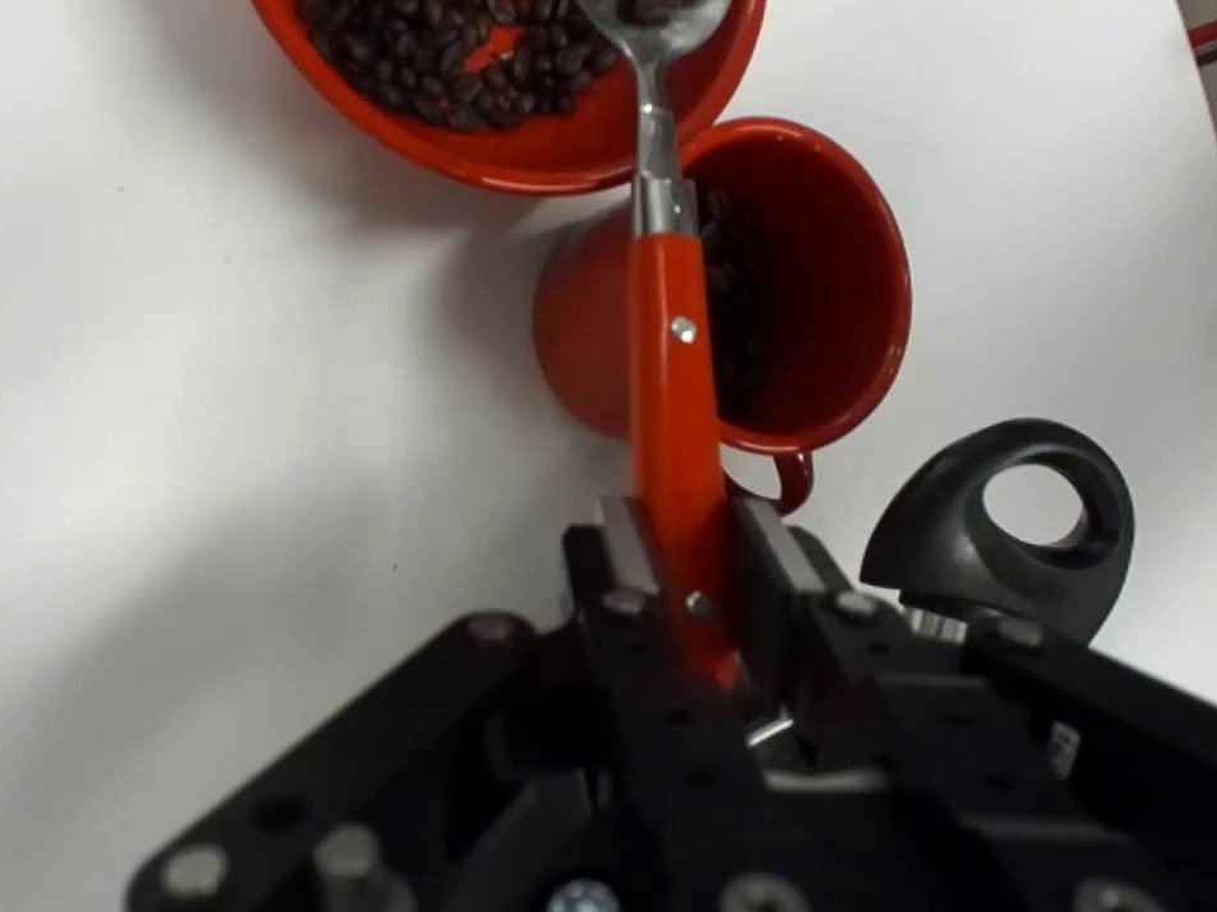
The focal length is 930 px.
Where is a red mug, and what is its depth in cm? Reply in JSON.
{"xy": [789, 175], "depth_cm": 26.3}
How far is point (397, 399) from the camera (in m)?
0.29
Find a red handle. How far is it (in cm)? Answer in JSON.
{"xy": [676, 466], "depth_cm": 16.8}
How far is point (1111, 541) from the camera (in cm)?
25.1
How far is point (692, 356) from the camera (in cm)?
17.5
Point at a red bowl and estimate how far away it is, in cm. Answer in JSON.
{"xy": [540, 147], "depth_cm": 29.3}
